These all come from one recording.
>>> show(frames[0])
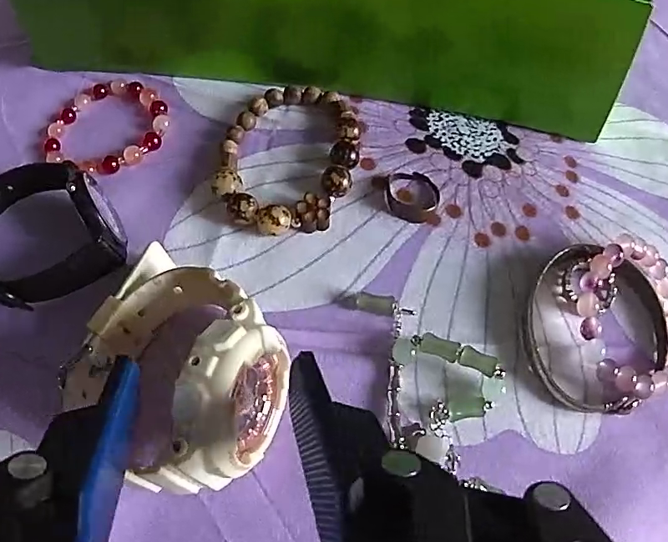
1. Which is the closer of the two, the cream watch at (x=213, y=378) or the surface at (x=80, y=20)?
cream watch at (x=213, y=378)
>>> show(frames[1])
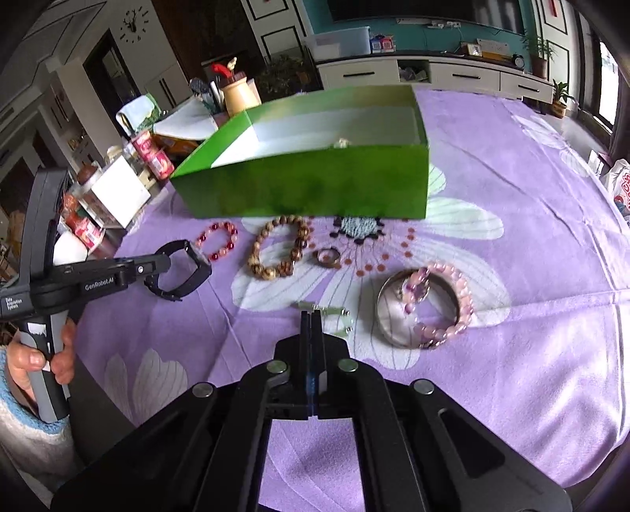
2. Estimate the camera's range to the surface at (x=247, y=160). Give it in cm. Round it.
20
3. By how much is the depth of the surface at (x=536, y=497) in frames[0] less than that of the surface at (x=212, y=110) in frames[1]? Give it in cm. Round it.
39
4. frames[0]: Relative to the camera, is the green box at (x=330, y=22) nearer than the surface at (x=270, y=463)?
No
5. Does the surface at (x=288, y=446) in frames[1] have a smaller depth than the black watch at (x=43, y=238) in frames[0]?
Yes
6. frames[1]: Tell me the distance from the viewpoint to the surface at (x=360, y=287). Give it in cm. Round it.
18
